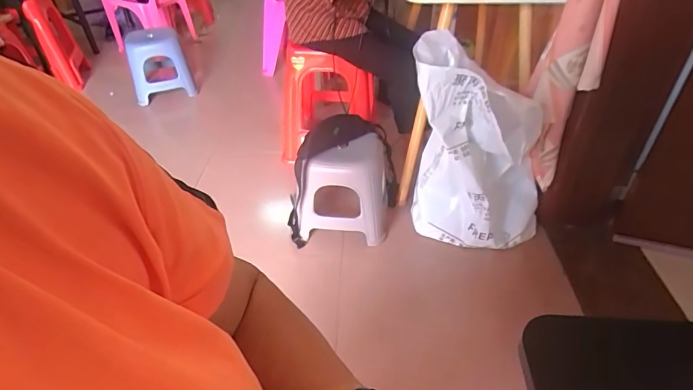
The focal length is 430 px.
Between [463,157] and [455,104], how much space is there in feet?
0.51

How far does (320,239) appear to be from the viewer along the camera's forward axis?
1.49 metres

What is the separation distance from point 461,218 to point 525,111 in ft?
1.35

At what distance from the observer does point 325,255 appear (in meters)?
1.48

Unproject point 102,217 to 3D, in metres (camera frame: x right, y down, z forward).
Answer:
(-0.112, 0.010, 0.196)

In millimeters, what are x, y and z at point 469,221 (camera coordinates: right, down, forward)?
(400, 86, 1391)

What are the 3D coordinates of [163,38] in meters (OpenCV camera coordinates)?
(-0.893, -0.763, 2.080)

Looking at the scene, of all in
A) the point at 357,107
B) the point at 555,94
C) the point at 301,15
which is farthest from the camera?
the point at 357,107

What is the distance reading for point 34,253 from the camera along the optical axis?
17.3cm

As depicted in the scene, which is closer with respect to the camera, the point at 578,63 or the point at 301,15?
the point at 578,63

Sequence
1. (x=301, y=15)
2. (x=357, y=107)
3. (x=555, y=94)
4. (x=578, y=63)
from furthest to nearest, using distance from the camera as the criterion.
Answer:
(x=357, y=107) > (x=301, y=15) > (x=555, y=94) > (x=578, y=63)

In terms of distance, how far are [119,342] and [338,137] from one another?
47.21 inches

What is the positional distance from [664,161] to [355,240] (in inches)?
39.17

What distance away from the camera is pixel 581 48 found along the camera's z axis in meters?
1.12

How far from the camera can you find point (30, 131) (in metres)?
0.18

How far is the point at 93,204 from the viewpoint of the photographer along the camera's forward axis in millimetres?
193

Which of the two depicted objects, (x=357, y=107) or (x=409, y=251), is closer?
(x=409, y=251)

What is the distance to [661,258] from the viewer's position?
145.9 centimetres

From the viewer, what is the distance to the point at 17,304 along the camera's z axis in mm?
159

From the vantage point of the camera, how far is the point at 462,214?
141.4 centimetres

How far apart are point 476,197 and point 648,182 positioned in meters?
0.58

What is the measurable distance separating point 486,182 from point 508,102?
1.216 feet

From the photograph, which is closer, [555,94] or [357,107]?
[555,94]
